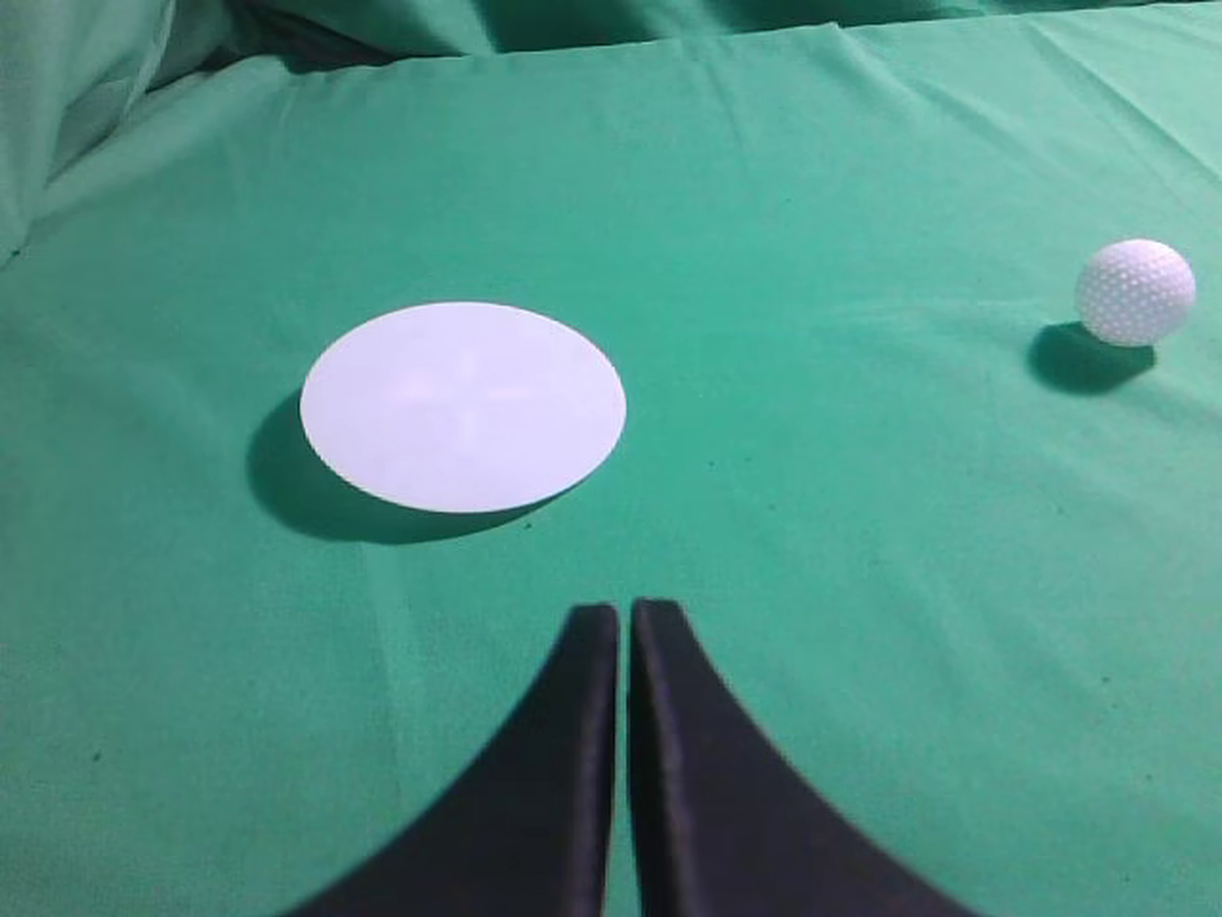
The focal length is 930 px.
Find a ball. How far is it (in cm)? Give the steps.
Location: (1135, 287)
Edges: (1136, 239), (1136, 346)
Span in the image = 346 − 239 = 107 px
Physical span ≈ 3.4 cm
Distance = focal length × physical span ÷ span in the image = 930 × 3.4 ÷ 107 = 29.6 cm
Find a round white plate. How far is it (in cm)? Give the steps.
Location: (447, 405)
Edges: (300, 406), (625, 406)
Span in the image = 625 − 300 = 325 px
Physical span ≈ 9.8 cm
Distance = focal length × physical span ÷ span in the image = 930 × 9.8 ÷ 325 = 28.0 cm
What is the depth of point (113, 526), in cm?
25.6
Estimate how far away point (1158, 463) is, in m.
0.265
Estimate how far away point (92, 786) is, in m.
0.198
